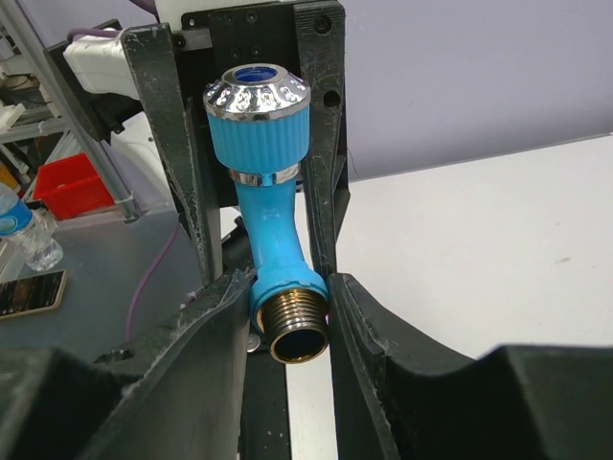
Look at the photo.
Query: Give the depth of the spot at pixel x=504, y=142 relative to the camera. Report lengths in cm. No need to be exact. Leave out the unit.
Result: 84
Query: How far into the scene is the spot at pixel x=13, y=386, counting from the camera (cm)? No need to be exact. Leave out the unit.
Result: 3
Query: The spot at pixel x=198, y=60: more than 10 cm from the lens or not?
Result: yes
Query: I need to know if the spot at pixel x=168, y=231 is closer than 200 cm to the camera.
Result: yes
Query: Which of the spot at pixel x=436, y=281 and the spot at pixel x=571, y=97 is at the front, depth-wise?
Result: spot at pixel x=436, y=281
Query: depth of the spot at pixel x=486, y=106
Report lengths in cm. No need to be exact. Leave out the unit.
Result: 78
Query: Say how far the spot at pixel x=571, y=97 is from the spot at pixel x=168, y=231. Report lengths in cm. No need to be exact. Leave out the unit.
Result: 81
